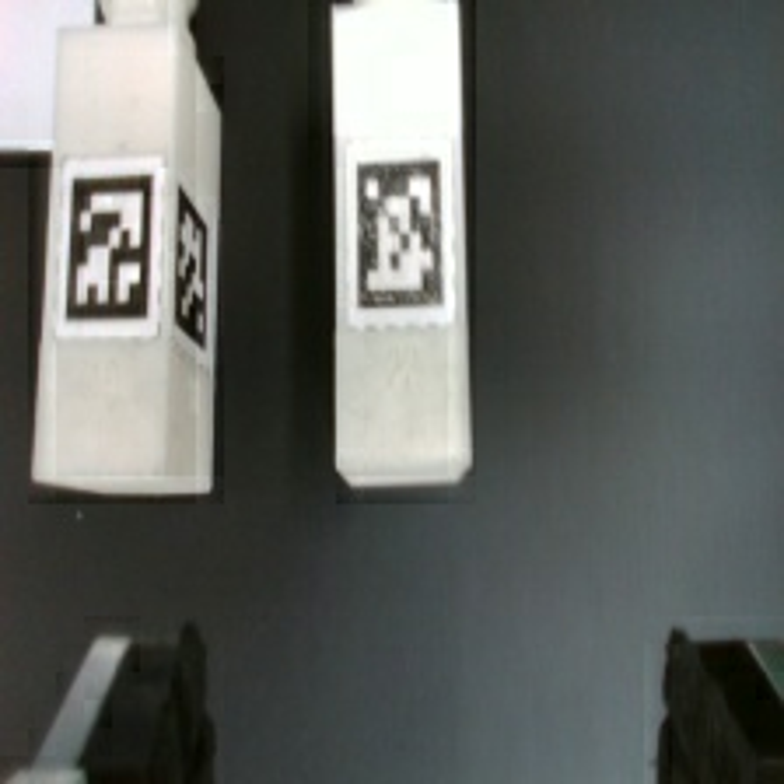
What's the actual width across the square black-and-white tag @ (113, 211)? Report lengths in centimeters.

2.3cm

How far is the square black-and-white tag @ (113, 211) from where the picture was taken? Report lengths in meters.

0.130m

